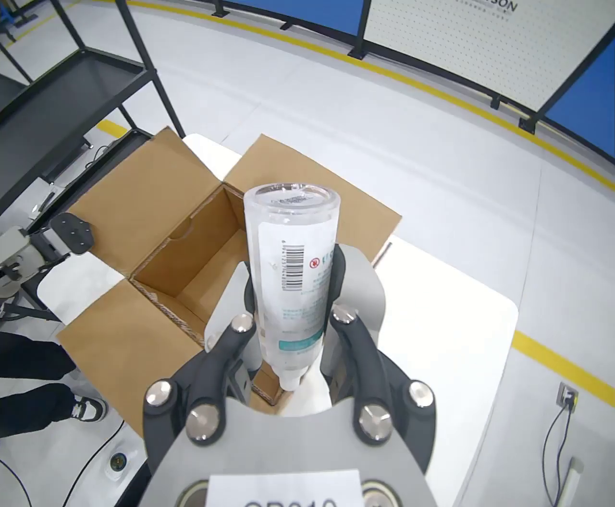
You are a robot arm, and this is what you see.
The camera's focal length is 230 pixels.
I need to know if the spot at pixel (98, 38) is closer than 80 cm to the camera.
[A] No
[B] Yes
[A] No
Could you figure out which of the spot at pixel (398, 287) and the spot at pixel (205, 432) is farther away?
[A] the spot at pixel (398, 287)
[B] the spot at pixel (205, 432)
[A] the spot at pixel (398, 287)
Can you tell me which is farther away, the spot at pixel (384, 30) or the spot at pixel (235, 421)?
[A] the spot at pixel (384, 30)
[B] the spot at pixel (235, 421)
[A] the spot at pixel (384, 30)
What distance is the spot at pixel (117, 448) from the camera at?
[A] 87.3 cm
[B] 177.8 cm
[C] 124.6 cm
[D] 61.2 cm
[D] 61.2 cm
